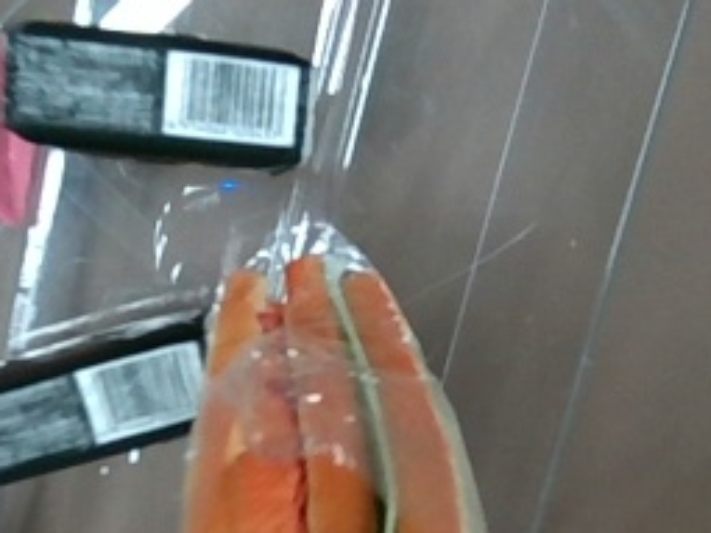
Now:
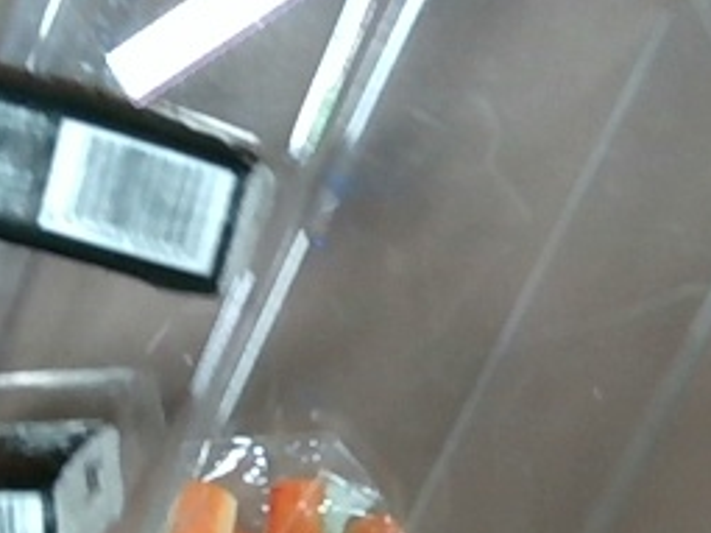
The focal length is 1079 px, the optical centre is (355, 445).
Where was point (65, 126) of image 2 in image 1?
[170, 56]
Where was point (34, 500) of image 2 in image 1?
[192, 346]
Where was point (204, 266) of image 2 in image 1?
[289, 140]
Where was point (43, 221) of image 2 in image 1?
[166, 130]
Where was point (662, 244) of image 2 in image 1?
[599, 110]
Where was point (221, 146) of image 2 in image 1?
[284, 53]
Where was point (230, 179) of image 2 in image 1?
[297, 73]
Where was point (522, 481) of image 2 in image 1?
[526, 329]
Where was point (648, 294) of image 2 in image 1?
[596, 153]
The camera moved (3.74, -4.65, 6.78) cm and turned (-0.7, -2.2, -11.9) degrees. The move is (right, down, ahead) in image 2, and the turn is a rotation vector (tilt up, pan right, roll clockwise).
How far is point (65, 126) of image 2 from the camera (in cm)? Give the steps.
Match in image 1: (170, 56)
Lens distortion: small
Corrected for the turn = (170, 56) rotated by (0.7, 2.2, 11.9) degrees = (297, 17)
Parallax in x = 297 - 65 = 232 px
Pixels from centre = 297 - 355 = -58 px
Depth = (focal length * move right - pixels from centre * move ahead) / parallax = (1079 * 3.74 - (-58) * 6.78) / 232 = (4035.46 - (-393.24)) / 232 = 4428.7 / 232 = 19.1 cm
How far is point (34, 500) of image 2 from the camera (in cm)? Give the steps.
Match in image 1: (192, 346)
Lens distortion: small
Corrected for the turn = (192, 346) rotated by (0.7, 2.2, 11.9) degrees = (259, 306)
Parallax in x = 259 - 34 = 225 px
Pixels from centre = 259 - 355 = -96 px
Depth = (focal length * move right - pixels from centre * move ahead) / parallax = (1079 * 3.74 - (-96) * 6.78) / 225 = (4035.46 - (-650.88)) / 225 = 4686.34 / 225 = 20.8 cm
